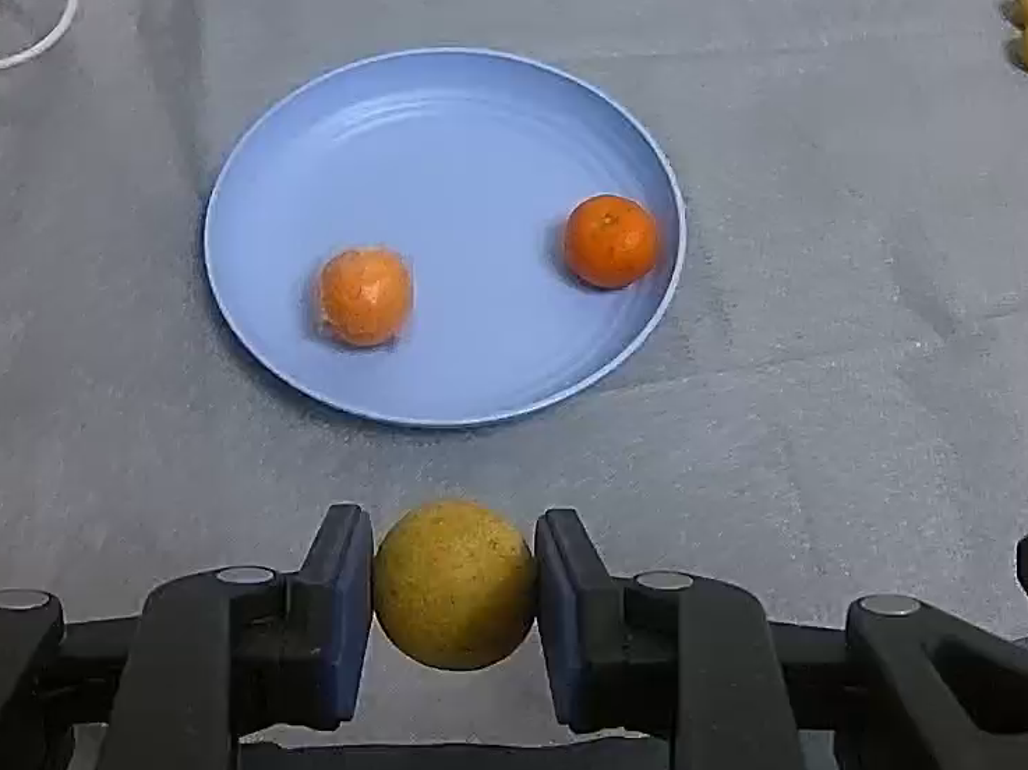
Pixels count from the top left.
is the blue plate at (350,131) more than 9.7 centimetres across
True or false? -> True.
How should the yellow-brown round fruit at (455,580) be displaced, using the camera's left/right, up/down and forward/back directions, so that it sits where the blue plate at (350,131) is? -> Left 5.1 centimetres / up 10.6 centimetres / forward 34.9 centimetres.
